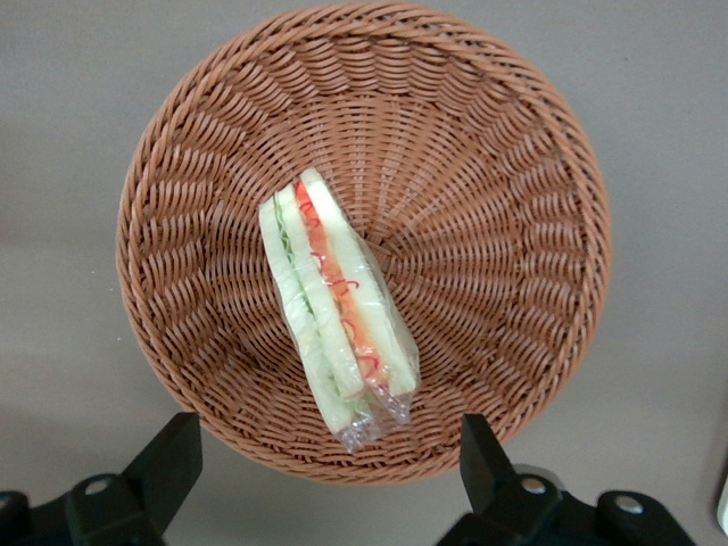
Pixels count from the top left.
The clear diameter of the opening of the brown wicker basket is 27.3 cm.
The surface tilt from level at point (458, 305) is 2°.
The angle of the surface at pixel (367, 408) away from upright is 69°.
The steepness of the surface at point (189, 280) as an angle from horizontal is 60°.
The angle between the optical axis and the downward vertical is 14°.
